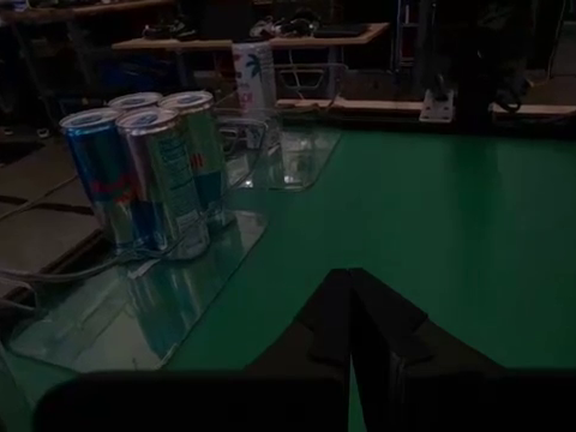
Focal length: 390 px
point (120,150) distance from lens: 0.338 meters
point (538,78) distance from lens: 3.402 meters
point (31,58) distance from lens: 3.121 meters
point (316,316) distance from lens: 0.074 meters
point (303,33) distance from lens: 2.300 meters
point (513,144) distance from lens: 0.553 meters
